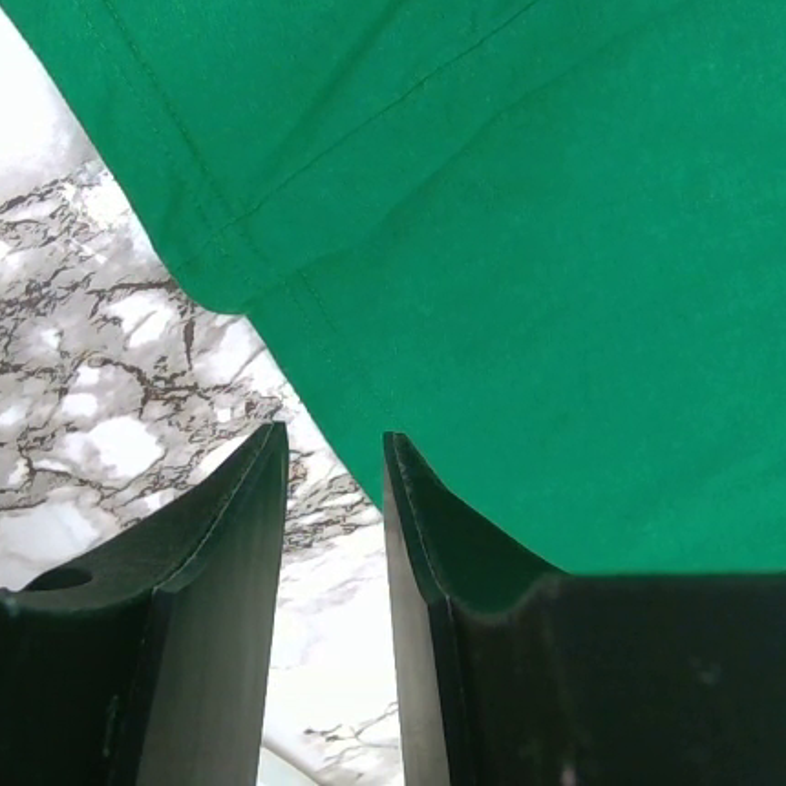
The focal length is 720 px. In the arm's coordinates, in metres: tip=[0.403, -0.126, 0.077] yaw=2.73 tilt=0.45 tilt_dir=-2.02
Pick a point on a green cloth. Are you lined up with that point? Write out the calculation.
Green cloth: pixel (560, 191)
Going straight down, the gripper lands at: (333, 340)
Error right in the image ≈ 0.058 m
Error up in the image ≈ 0.042 m
Image right, in the arm's axes = (cos(yaw), sin(yaw)) = (cos(2.73), sin(2.73)) = (-0.916, 0.400)
Image up, in the arm's axes = (-sin(yaw), cos(yaw)) = (-0.400, -0.916)
Move = error right × image right + error up × image up = 0.058 × (-0.916, 0.400) + 0.042 × (-0.400, -0.916) = (-0.070, -0.015) m
New position = tip + move = (0.403, -0.126) + (-0.070, -0.015) = (0.333, -0.141) m
Length of the move = √((-0.070)² + (-0.015)²) = 0.072 m
Lined up (within 0.02 m)? 0.072 ≥ 0.02, so no
